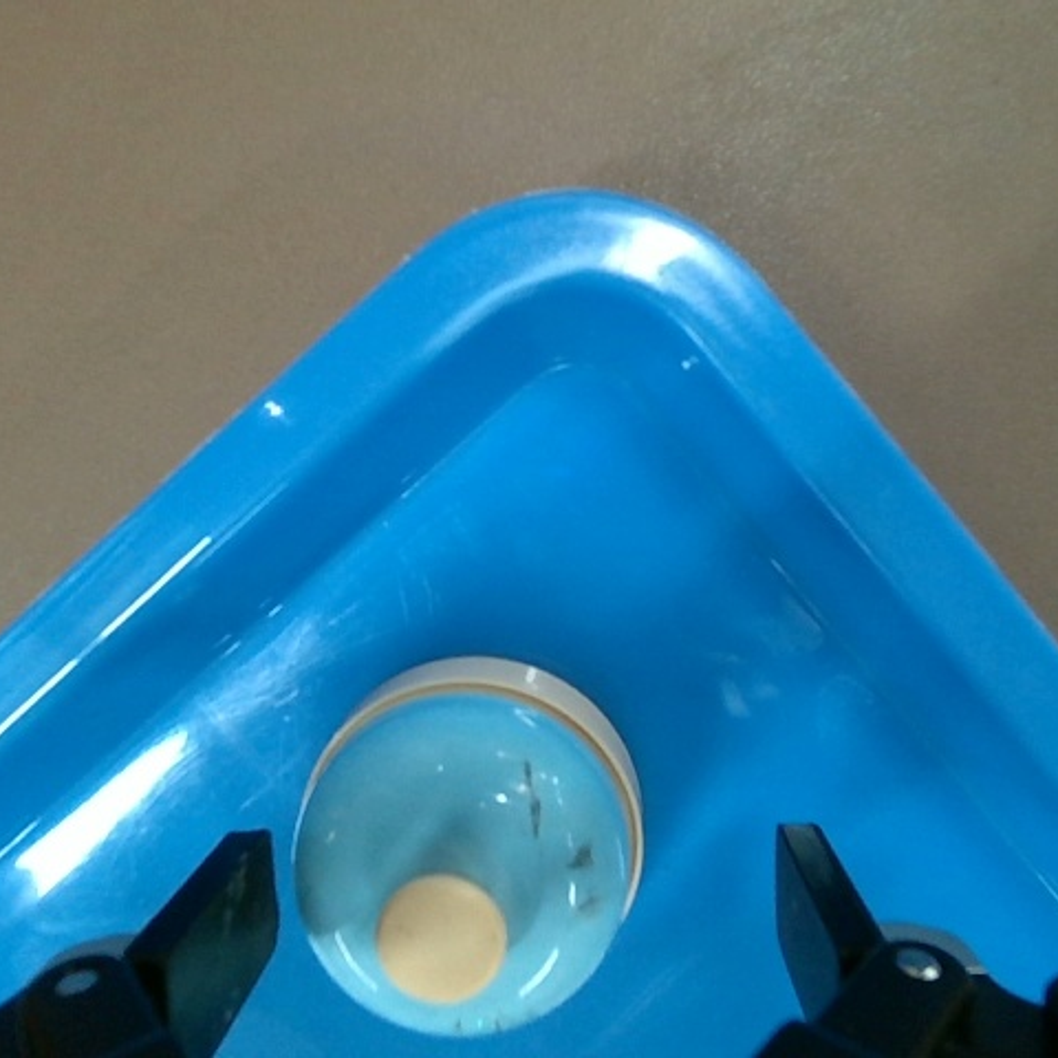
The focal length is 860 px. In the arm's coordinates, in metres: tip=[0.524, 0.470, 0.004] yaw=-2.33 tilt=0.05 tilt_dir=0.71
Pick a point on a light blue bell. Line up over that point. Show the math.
Light blue bell: pixel (470, 834)
Going straight down, the gripper lands at: (524, 842)
Gap right in the image ≈ -0.005 m
Gap up in the image ≈ 0.016 m
Image right, in the arm's axes = (cos(yaw), sin(yaw)) = (cos(-2.33), sin(-2.33)) = (-0.688, -0.725)
Image up, in the arm's axes = (-sin(yaw), cos(yaw)) = (0.725, -0.688)
Move = gap right × image right + gap up × image up = -0.005 × (-0.688, -0.725) + 0.016 × (0.725, -0.688) = (0.015, -0.007) m
Target = tip + move = (0.524, 0.470) + (0.015, -0.007) = (0.539, 0.463) m
Distance to move = √(0.015² + (-0.007)²) = 0.017 m
Lined up to begin with (within 0.02 m)? 0.017 < 0.02, so yes
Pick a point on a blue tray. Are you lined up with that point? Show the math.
Blue tray: pixel (598, 287)
Going straight down, the gripper lands at: (524, 842)
Gap right in the image ≈ 0.015 m
Gap up in the image ≈ 0.100 m
Image right, in the arm's axes = (cos(yaw), sin(yaw)) = (cos(-2.33), sin(-2.33)) = (-0.688, -0.725)
Image up, in the arm's axes = (-sin(yaw), cos(yaw)) = (0.725, -0.688)
Move = gap right × image right + gap up × image up = 0.015 × (-0.688, -0.725) + 0.100 × (0.725, -0.688) = (0.062, -0.080) m
Target = tip + move = (0.524, 0.470) + (0.062, -0.080) = (0.586, 0.390) m
Distance to move = √(0.062² + (-0.080)²) = 0.101 m
Lined up (within 0.02 m)? 0.101 ≥ 0.02, so no
